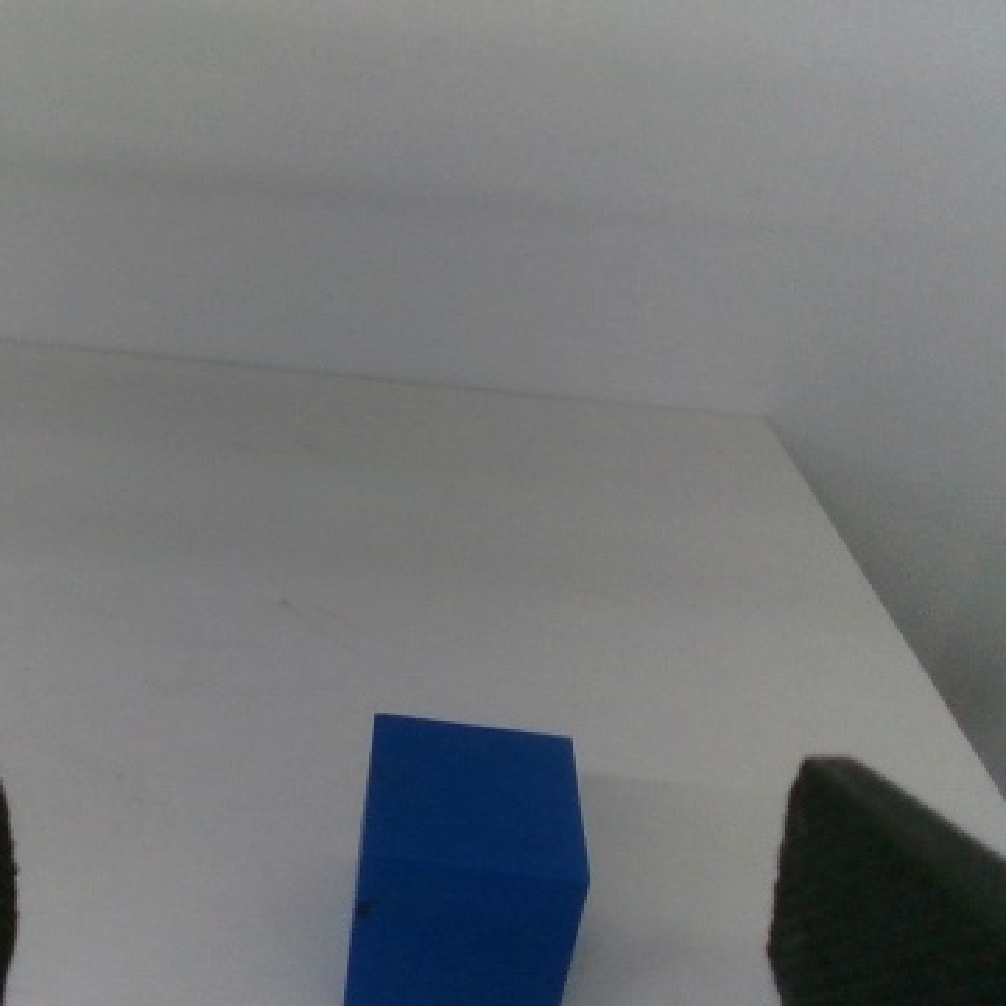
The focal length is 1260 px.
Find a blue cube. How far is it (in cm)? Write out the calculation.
Position in the image: (476, 864)
Endpoints: (362, 859), (584, 883)
Size in the image = sqrt((584 - 362)^2 + (883 - 859)^2) = 223 px
Real size: about 4.6 cm
Depth = focal length * real size / size in the image = 1260 * 4.6 / 223 = 26.0 cm
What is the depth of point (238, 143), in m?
0.60
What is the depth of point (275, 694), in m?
0.40
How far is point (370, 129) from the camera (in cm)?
59.8
